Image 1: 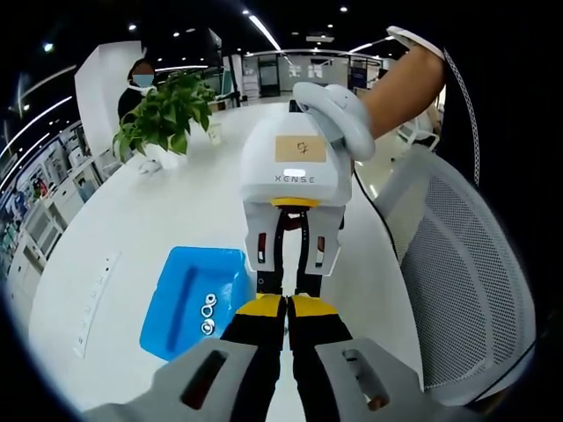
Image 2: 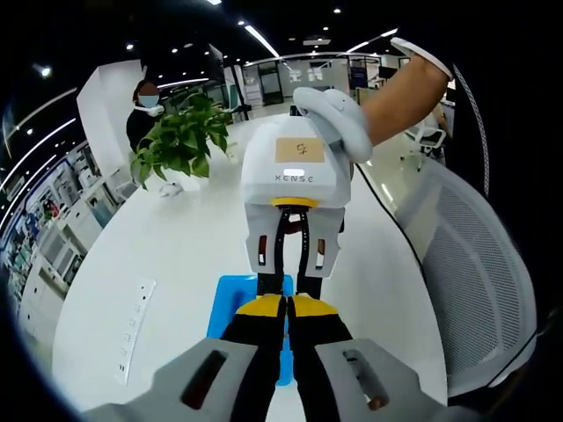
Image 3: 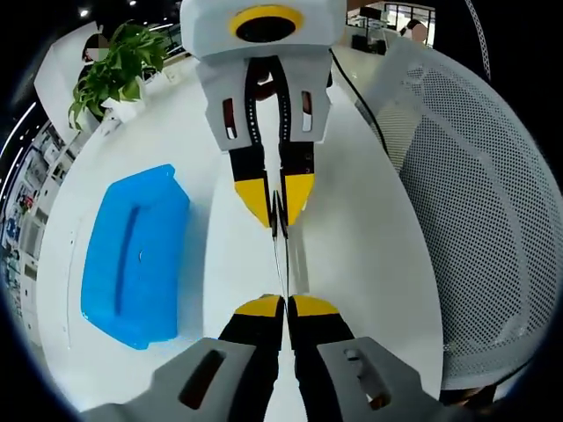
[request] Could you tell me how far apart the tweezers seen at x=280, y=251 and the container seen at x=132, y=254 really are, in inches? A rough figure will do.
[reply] 7
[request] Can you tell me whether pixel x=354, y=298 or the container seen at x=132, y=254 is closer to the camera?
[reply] pixel x=354, y=298
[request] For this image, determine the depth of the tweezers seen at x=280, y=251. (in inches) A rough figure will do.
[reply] 6
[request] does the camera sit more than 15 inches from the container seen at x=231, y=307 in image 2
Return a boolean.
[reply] False
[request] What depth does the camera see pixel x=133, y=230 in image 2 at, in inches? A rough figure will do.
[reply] 21
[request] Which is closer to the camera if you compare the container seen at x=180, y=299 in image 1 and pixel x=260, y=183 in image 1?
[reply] pixel x=260, y=183 in image 1
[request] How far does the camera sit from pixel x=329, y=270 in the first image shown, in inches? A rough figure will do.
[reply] 6
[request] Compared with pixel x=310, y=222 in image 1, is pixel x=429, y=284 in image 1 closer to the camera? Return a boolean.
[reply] False
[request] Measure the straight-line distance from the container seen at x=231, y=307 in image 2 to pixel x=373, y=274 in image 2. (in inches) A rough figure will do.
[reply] 10
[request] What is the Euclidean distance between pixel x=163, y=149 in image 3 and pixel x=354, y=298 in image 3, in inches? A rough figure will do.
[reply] 13
